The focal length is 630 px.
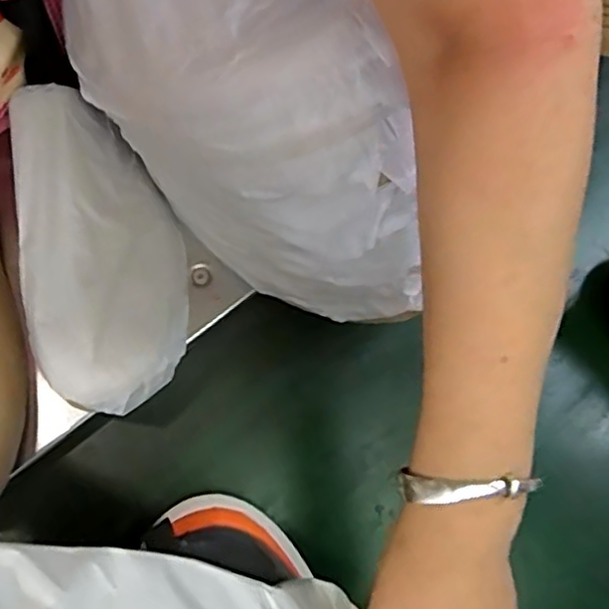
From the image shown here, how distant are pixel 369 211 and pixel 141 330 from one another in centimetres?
16.5

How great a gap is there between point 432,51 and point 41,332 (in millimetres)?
290

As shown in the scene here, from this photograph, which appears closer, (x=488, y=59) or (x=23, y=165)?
(x=488, y=59)

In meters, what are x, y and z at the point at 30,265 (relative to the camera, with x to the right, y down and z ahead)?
(-0.177, -0.025, 0.385)

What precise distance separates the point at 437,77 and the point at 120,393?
267 millimetres

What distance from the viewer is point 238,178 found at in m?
0.341

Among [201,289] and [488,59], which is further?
[201,289]

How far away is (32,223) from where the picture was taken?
0.384m

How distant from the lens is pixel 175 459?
44.3 centimetres

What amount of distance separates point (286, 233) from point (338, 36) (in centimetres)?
12.3

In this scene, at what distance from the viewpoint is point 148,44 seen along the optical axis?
31.5 cm

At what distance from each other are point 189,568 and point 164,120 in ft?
0.738

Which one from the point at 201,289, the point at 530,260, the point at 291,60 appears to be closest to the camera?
the point at 530,260

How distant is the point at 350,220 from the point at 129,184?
176mm

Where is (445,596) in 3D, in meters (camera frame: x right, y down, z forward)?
(0.051, 0.108, 0.268)

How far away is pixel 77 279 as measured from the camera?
15.16 inches

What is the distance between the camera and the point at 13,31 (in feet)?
1.125

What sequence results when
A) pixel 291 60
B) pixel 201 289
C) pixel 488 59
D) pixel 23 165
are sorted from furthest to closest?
pixel 201 289
pixel 23 165
pixel 291 60
pixel 488 59

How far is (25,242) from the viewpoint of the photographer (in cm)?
38.4

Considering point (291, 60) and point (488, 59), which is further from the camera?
point (291, 60)

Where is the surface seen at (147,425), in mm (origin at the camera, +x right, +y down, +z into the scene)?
(-112, 83, 446)

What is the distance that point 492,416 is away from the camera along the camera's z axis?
0.252m

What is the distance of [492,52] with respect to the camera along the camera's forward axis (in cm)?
20.6
